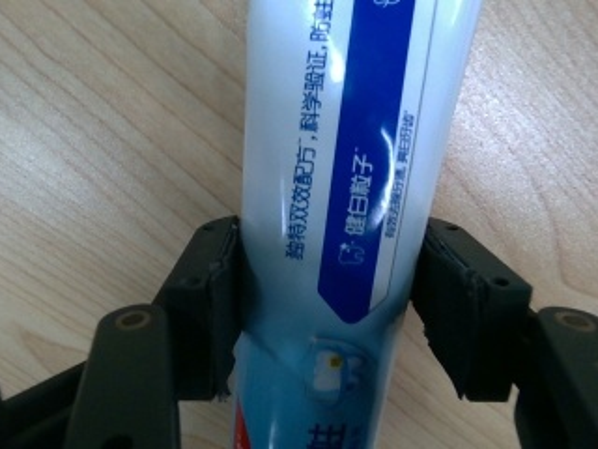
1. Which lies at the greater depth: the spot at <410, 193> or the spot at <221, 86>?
the spot at <221, 86>
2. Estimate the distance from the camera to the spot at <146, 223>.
11.2 cm
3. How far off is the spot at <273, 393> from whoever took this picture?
7.6 cm
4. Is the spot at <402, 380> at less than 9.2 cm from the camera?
nope
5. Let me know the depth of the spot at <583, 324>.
6.6 cm
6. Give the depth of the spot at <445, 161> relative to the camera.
10.4 cm
